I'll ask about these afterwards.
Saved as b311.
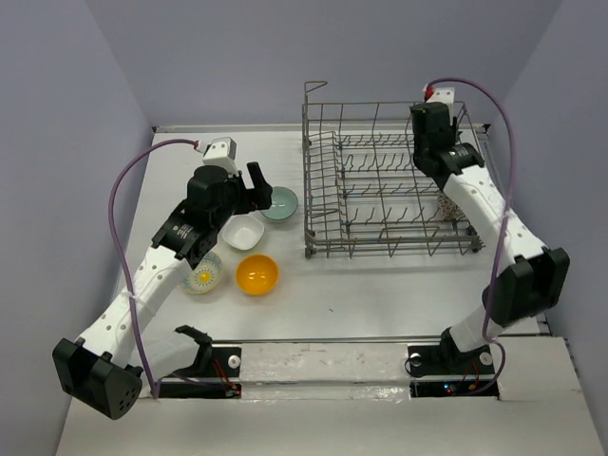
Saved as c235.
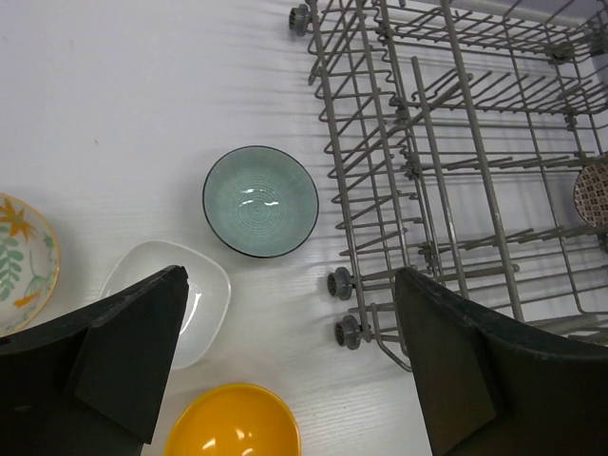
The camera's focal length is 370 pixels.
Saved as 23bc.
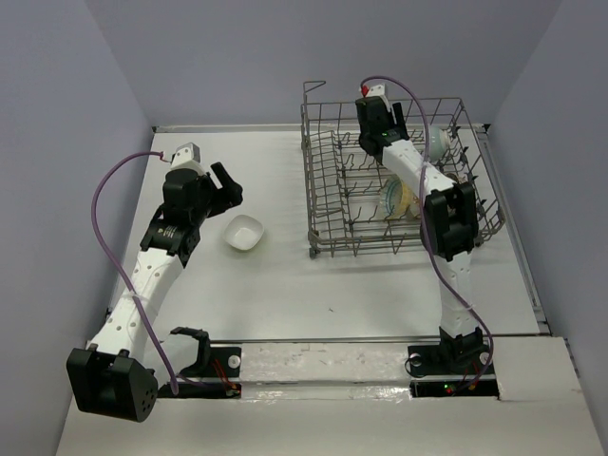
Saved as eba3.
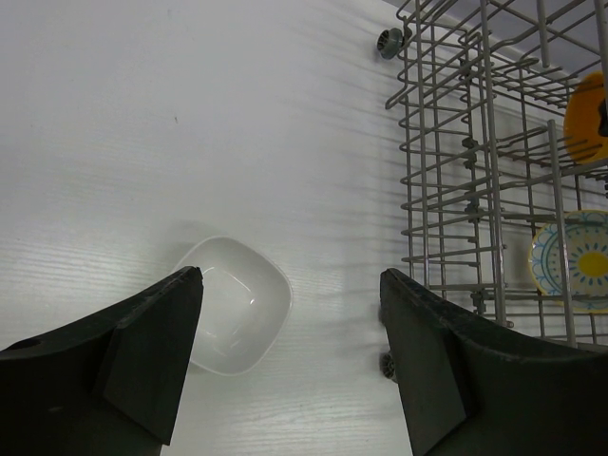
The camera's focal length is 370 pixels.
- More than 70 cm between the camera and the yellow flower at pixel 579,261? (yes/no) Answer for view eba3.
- no
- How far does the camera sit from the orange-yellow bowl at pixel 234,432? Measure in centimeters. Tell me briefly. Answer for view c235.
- I'd say 33.1 cm.
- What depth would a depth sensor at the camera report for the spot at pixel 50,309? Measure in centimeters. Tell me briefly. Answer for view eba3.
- Estimated at 29.0 cm.
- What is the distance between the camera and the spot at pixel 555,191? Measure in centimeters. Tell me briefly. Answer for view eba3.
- The camera is 25.9 cm from the spot at pixel 555,191.
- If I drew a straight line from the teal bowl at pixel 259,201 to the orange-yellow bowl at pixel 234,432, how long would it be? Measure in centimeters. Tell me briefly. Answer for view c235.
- They're about 22.0 cm apart.
